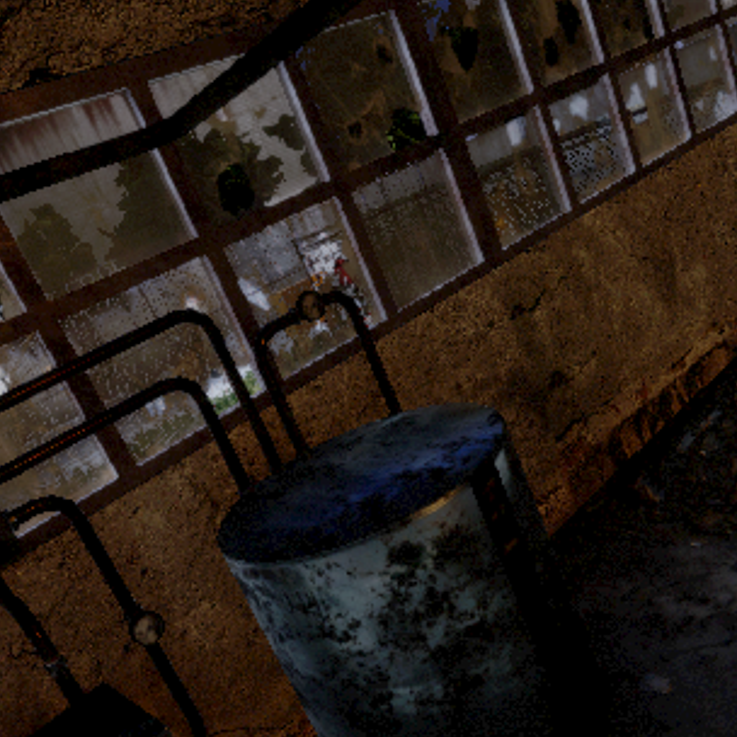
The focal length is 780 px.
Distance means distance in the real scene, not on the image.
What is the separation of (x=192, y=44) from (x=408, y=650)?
4.35 meters

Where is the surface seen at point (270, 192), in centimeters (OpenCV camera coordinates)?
(-464, -792, 3704)

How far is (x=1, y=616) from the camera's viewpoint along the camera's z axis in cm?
446

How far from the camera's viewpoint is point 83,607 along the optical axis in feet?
15.6

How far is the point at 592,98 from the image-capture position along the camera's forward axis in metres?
20.1

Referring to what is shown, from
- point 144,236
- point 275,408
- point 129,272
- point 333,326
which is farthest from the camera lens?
point 144,236

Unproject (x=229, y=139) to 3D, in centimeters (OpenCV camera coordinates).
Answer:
(-658, -1044, 3742)

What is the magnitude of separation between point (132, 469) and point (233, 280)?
1.56 meters

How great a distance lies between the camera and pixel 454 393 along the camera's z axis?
6940 millimetres

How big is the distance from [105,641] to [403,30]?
5452 millimetres

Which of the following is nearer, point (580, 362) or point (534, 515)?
point (534, 515)

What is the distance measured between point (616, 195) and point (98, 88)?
5.59 meters

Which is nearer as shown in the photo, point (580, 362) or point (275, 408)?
point (275, 408)

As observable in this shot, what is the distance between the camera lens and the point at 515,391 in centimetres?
744

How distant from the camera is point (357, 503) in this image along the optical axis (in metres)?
4.49

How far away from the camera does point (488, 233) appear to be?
7426 mm

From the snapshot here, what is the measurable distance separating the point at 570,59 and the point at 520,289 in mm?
15264

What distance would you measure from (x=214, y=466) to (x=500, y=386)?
3.04m

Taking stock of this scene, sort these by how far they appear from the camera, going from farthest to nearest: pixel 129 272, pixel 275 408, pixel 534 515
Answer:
1. pixel 275 408
2. pixel 129 272
3. pixel 534 515

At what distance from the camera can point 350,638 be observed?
420cm

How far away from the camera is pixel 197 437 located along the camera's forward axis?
541 cm

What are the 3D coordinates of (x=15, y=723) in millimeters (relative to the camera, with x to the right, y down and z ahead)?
(-2150, 2172, 4441)
